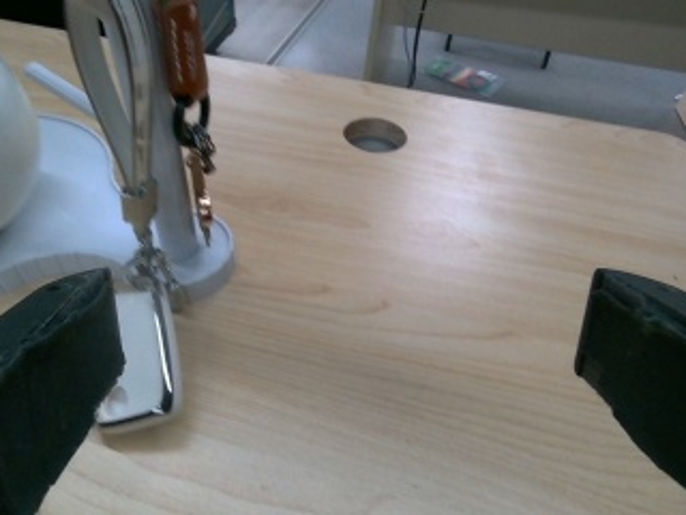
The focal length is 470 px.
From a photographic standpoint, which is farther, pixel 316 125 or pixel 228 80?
pixel 228 80

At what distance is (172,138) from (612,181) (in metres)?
0.309

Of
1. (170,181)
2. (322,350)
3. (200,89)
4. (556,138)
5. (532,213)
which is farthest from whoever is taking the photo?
(556,138)

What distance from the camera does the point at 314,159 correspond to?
13.24 inches

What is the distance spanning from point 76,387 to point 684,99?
2.237 m

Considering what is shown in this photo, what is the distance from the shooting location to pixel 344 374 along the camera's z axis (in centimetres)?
22.1

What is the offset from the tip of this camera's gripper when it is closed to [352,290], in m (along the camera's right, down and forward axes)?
(0.004, 0.012, 0.144)

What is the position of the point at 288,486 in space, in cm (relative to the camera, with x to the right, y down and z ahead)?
(-2.2, 9.1, 18.4)

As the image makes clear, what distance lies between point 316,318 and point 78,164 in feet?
0.618

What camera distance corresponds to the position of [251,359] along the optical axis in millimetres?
221

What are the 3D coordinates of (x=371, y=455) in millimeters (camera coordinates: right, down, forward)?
(12, 83, 196)

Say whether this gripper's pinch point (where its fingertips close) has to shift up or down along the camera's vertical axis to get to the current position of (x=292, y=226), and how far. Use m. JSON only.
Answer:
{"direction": "up", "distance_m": 0.026}

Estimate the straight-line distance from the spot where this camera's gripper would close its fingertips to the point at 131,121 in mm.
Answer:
115

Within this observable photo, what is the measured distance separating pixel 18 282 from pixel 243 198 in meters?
0.136

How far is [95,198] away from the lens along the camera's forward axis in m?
0.267

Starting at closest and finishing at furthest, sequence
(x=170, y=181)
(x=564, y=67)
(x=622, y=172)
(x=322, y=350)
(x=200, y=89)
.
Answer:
(x=200, y=89) < (x=170, y=181) < (x=322, y=350) < (x=622, y=172) < (x=564, y=67)

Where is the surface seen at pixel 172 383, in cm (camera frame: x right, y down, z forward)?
(-7.3, 5.4, 19.4)

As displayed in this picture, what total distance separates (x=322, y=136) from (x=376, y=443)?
0.235 metres

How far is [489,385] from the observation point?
0.225 metres

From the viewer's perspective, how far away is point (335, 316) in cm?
24.3

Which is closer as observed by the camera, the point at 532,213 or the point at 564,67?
the point at 532,213

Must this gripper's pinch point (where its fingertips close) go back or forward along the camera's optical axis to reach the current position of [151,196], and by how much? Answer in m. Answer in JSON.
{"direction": "forward", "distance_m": 0.072}

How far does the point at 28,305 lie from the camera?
7.0cm

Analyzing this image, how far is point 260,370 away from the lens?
0.217 metres

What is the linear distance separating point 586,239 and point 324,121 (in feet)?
0.677

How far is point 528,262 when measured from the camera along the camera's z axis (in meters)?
0.284

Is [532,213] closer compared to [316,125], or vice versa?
[532,213]
